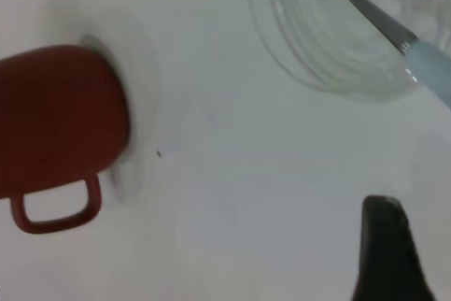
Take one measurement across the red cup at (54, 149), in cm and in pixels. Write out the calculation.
Real span ≈ 12.3 cm
Opposite edges: (54, 47), (54, 231)
Apparent span = 231 − 47 = 184 px
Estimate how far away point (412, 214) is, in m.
0.218
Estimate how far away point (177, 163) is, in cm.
34.7
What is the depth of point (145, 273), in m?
0.424
